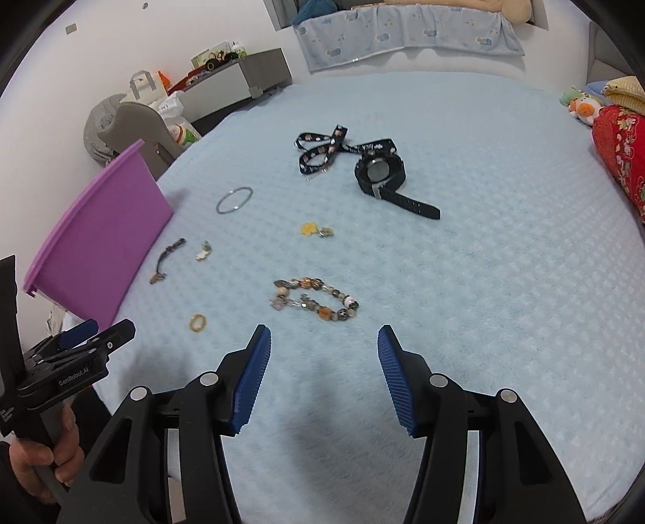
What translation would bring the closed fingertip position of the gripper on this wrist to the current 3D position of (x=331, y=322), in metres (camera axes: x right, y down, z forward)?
(0.006, 0.005, 0.087)

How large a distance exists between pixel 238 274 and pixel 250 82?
3.214ft

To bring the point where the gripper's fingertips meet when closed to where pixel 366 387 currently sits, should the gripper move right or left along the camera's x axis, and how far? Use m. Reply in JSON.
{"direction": "right", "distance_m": 0.031}

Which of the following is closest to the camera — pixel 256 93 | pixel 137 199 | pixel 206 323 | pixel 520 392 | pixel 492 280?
pixel 520 392

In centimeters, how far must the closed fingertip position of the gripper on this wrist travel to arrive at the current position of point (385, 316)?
9.3

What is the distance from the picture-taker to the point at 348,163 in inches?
14.53

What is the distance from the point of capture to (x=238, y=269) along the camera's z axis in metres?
0.288

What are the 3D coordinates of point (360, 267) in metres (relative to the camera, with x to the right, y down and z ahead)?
(0.036, -0.008, 0.243)

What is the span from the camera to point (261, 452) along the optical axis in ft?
0.518

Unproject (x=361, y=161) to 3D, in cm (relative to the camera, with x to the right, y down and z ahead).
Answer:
(5.0, -15.1, 30.1)

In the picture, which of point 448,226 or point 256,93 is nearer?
point 448,226

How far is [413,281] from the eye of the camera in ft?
0.716

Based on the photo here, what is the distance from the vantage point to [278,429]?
0.169 meters

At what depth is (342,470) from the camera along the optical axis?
0.138 m

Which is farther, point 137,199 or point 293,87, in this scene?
point 293,87

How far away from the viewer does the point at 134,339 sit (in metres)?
0.267

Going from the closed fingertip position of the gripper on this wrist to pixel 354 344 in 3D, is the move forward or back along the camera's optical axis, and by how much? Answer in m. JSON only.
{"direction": "forward", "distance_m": 0.069}

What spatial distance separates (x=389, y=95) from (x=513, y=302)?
694mm

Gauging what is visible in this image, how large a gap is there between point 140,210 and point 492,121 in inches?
30.19

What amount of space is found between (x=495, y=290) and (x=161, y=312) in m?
0.392

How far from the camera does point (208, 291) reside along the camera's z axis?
27.9cm

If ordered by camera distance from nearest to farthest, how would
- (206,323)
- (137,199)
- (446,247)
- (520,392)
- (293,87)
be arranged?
1. (520,392)
2. (446,247)
3. (206,323)
4. (137,199)
5. (293,87)

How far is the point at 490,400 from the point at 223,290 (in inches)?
10.85

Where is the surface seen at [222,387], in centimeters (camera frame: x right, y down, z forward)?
(-3.5, 3.8, 7.4)

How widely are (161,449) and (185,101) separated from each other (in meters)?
1.378

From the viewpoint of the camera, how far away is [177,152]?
33.03 inches

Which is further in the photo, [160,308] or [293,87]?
[293,87]
